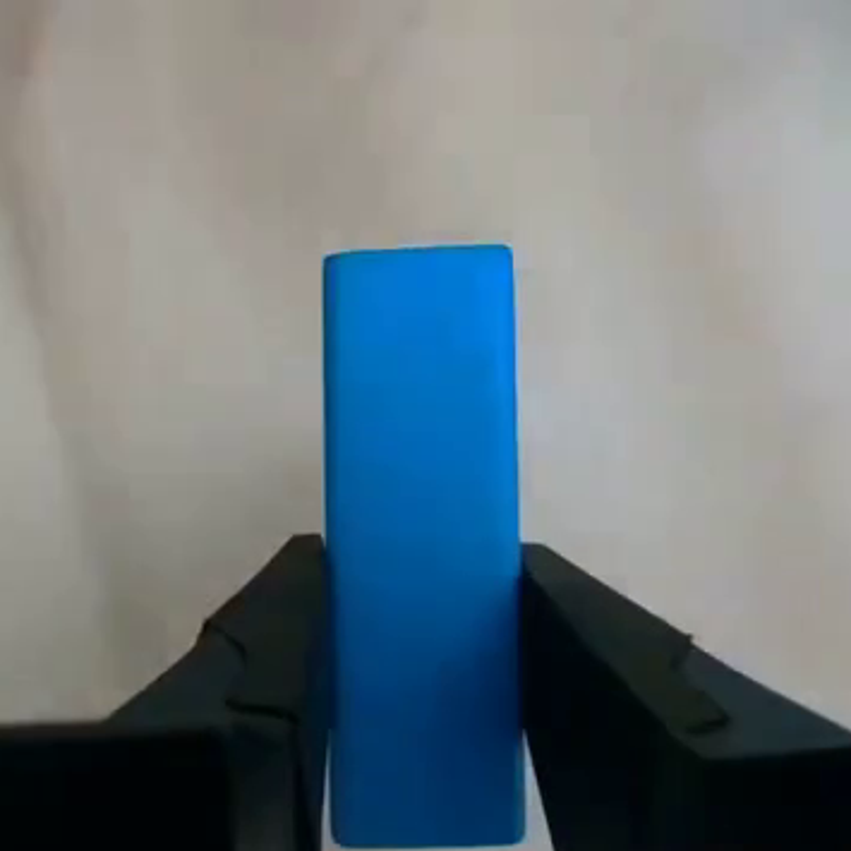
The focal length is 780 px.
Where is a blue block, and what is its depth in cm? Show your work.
Location: (415, 300)
Edges: (329, 549), (518, 545)
Size in the image = √((518 − 329)² + (549 − 545)²) = 189 px
Real size ≈ 2.3 cm
Depth = focal length × real size ÷ size in the image = 780 × 2.3 ÷ 189 = 9.5 cm
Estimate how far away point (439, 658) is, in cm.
9.1
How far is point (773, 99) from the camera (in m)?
0.215
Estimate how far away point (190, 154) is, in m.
0.192
